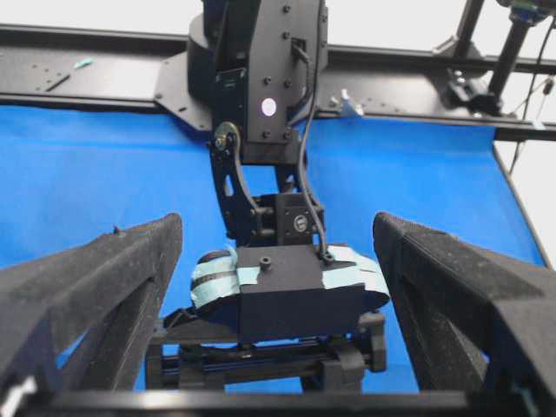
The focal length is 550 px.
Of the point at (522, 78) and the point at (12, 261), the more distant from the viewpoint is the point at (522, 78).
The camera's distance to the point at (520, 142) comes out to 68.9 centimetres.
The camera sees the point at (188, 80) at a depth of 65.3 centimetres.
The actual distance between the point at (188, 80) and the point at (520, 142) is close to 41.7 centimetres.
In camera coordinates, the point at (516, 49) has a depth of 71.3 centimetres.
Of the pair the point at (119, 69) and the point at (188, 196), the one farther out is the point at (119, 69).
